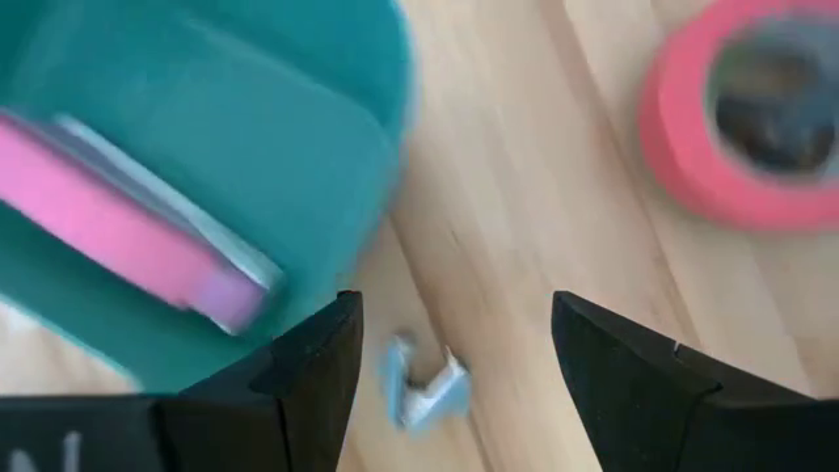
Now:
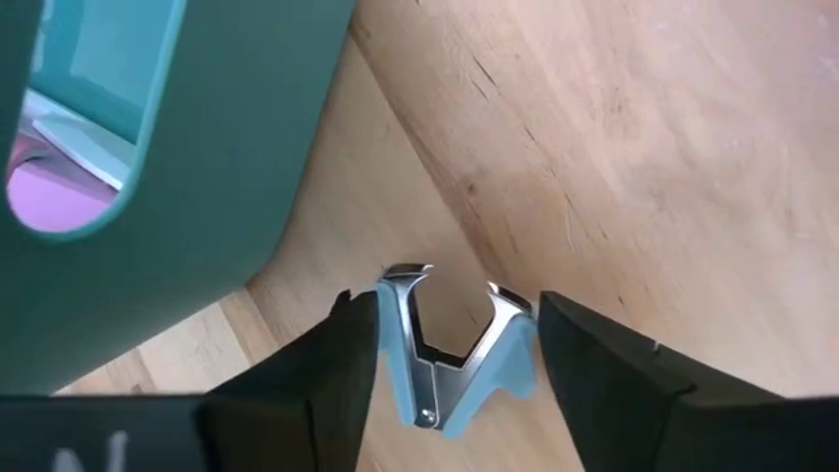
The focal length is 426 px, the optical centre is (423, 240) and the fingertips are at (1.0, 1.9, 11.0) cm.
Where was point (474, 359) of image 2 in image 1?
[432, 390]
